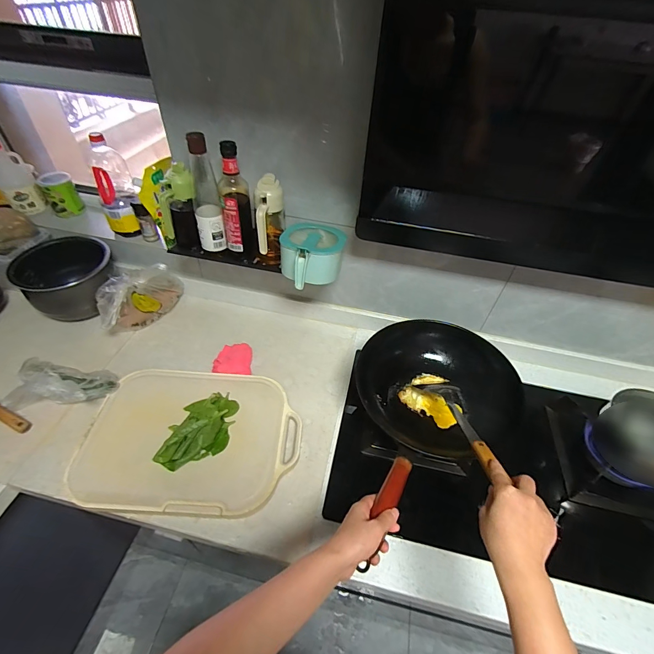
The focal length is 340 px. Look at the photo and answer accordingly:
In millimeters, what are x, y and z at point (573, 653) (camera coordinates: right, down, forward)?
(216, 287, 301)

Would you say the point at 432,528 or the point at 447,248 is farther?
the point at 447,248

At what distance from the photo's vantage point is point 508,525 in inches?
14.76

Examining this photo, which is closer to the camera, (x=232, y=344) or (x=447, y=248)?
(x=447, y=248)

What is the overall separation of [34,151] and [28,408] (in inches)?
33.86

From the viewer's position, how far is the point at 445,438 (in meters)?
0.727

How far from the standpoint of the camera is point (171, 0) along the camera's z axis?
56.5cm

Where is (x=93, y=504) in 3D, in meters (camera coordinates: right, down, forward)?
(-0.416, 0.316, 0.611)

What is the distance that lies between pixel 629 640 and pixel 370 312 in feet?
2.453

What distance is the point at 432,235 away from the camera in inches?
29.47

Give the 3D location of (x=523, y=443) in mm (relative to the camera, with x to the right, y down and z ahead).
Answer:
(491, 291, 858)

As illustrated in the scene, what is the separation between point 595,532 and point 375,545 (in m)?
0.685

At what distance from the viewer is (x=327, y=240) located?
0.768 metres

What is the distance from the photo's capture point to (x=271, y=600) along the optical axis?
1.216ft

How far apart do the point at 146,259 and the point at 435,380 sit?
85.3 centimetres

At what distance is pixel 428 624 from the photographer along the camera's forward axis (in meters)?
1.109

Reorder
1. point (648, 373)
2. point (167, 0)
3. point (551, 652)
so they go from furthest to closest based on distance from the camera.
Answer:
point (648, 373)
point (167, 0)
point (551, 652)

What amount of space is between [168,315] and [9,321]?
0.386 m

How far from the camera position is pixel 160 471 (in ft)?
2.164

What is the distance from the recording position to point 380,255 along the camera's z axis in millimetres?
820

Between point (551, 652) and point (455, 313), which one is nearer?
point (551, 652)

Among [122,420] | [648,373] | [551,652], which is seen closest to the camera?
[551,652]

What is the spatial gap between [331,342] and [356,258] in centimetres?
23.9
